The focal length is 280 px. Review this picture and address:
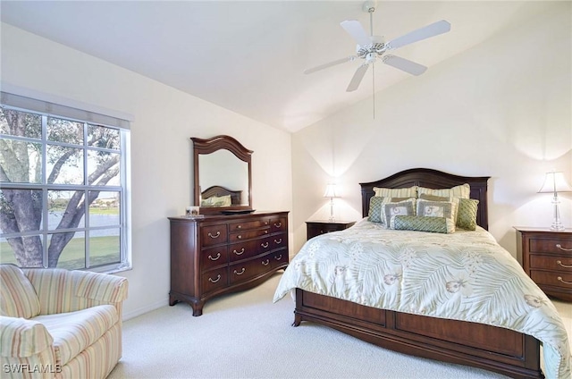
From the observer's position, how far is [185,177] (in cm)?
341

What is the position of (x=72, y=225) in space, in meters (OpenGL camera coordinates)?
(-1.92, -0.33, -2.51)

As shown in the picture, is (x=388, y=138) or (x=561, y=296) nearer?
(x=561, y=296)

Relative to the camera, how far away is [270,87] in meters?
3.69

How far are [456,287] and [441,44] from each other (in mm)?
3329

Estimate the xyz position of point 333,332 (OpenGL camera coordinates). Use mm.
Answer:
(428, -1283, -2494)

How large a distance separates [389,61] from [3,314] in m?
3.41

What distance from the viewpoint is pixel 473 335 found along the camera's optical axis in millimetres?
1896

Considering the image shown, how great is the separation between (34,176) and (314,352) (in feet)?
8.68

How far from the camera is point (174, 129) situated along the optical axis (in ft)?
10.8

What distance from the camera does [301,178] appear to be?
5434 mm

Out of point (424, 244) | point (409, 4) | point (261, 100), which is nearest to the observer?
point (424, 244)

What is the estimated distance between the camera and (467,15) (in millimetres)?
3320

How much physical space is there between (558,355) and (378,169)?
335cm

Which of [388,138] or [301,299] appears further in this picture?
[388,138]

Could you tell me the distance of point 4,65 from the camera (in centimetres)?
205

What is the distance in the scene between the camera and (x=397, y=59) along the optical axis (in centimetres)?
256

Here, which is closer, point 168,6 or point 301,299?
point 168,6

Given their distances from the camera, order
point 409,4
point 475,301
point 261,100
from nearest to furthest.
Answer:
point 475,301, point 409,4, point 261,100

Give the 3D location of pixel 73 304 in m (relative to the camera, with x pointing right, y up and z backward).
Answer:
(-1.45, -0.79, -1.91)

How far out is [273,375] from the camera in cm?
187

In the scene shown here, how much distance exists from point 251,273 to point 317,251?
1440 millimetres

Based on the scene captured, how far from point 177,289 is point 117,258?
70 cm
